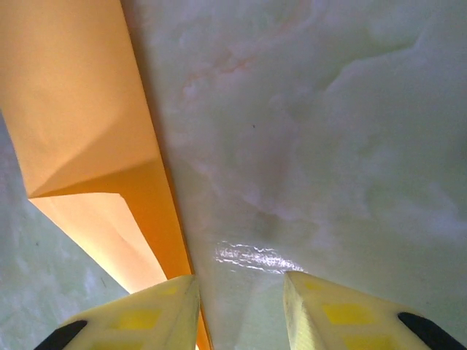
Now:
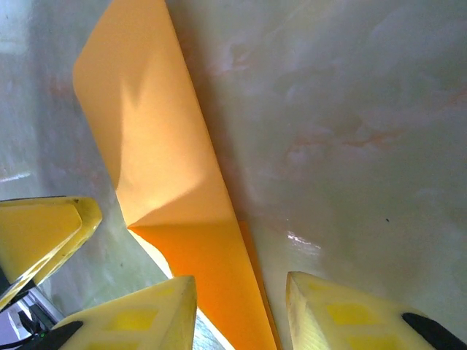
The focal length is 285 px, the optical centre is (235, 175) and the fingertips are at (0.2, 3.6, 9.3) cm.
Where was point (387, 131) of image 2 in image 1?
[247, 58]
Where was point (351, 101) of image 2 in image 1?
[223, 39]
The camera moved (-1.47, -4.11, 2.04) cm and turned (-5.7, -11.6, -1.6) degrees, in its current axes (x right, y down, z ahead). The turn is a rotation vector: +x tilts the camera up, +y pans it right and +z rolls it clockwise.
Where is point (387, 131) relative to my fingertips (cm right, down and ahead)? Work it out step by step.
In image 1: (247, 58)
Lens distortion: small
Corrected for the turn = (247, 58) rotated by (5.7, 11.6, 1.6) degrees = (312, 20)
Disparity in y = 20 - 131 = -111 px
Pixels from centre = 20 - 175 = -155 px
Depth = (focal length × move down - pixels from centre × move ahead) / disparity = (285 × (-4.11) - (-155) × 2.04) / (-111) = (-1171.35 - (-316.2)) / (-111) = -855.15 / (-111) = 7.7 cm
Right of the camera = (x - centre x) × depth / focal length = (387 - 235) × 7.7 / 285 = 4.1 cm
Down from the camera = (y - centre y) × depth / focal length = (131 - 175) × 7.7 / 285 = -1.2 cm
Offset = (right, down, depth) - fingertips = (4.1, -1.2, 7.7) - (0.2, 3.6, 9.3) = (3.9, -4.8, -1.6) cm
Would closing now pinch that exact spot? no
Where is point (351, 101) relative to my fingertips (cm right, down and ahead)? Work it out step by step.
In image 1: (223, 39)
Lens distortion: small
Corrected for the turn = (223, 39) rotated by (5.7, 11.6, 1.6) degrees = (287, 1)
Disparity in y = 1 - 101 = -100 px
Pixels from centre = 1 - 175 = -174 px
Depth = (focal length × move down - pixels from centre × move ahead) / disparity = (285 × (-4.11) - (-174) × 2.04) / (-100) = (-1171.35 - (-354.96)) / (-100) = -816.39 / (-100) = 8.2 cm
Right of the camera = (x - centre x) × depth / focal length = (351 - 235) × 8.2 / 285 = 3.3 cm
Down from the camera = (y - centre y) × depth / focal length = (101 - 175) × 8.2 / 285 = -2.1 cm
Offset = (right, down, depth) - fingertips = (3.3, -2.1, 8.2) - (0.2, 3.6, 9.3) = (3.1, -5.7, -1.1) cm
Would closing now pinch that exact spot? no
